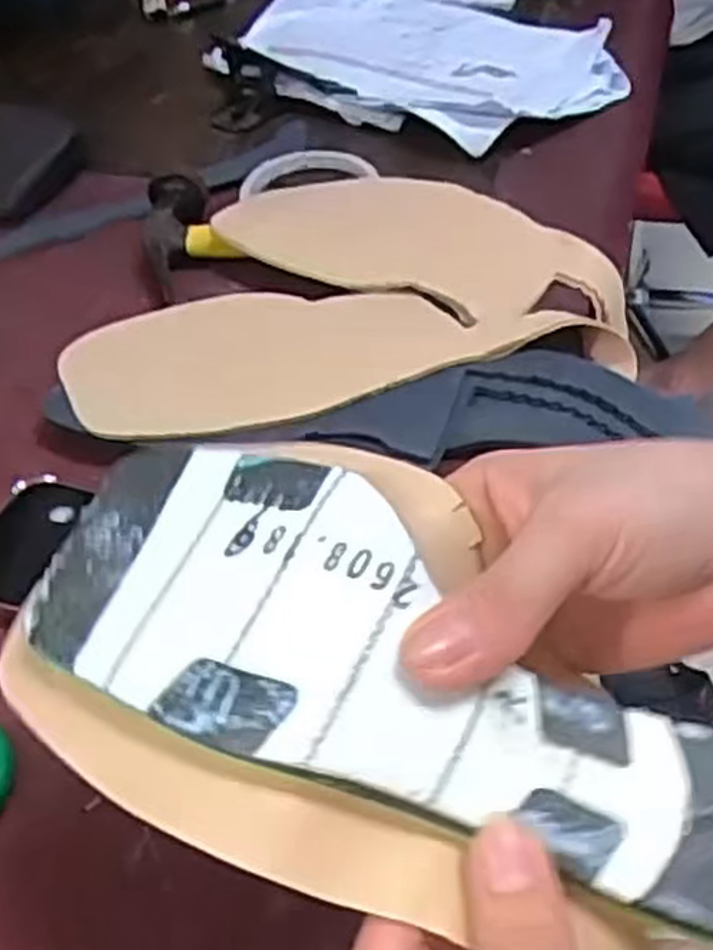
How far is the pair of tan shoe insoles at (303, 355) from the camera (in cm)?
59.1
